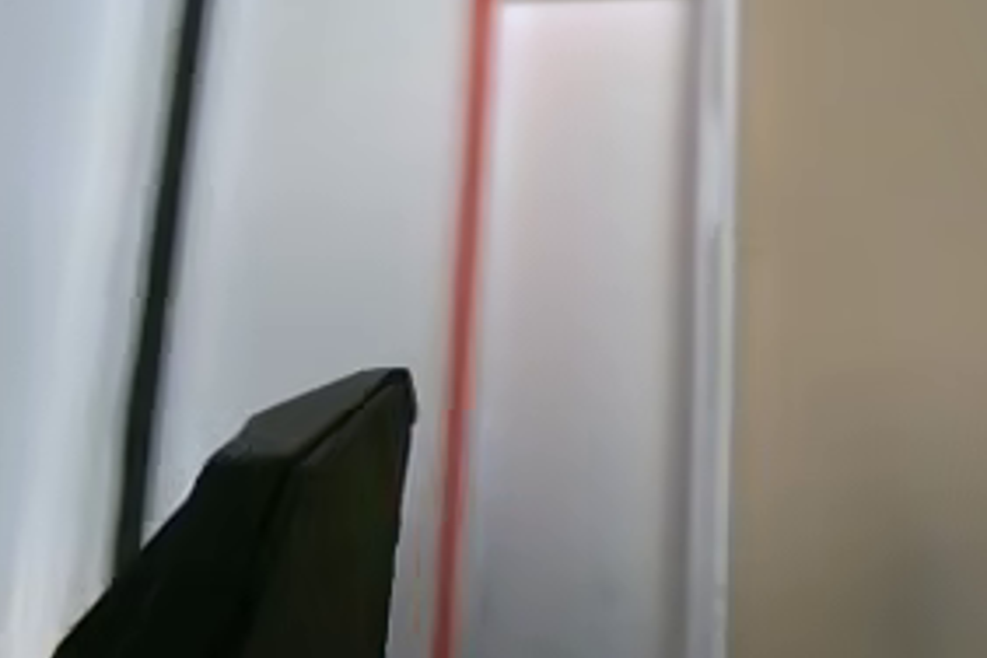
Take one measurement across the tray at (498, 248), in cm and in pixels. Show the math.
Physical size: about 8.4 cm
Edges: (178, 242), (734, 253)
Apparent size = sqrt((734 - 178)^2 + (253 - 242)^2) = 556 px
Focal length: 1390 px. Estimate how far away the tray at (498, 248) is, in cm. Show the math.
Distance from the camera = focal length * physical size / apparent size = 1390 * 8.4 / 556 = 21.0 cm
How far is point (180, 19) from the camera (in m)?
0.22
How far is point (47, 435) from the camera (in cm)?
19.0
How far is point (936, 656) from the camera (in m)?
0.20
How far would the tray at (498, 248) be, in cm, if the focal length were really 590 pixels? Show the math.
Distance from the camera = focal length * physical size / apparent size = 590 * 8.4 / 556 = 8.9 cm
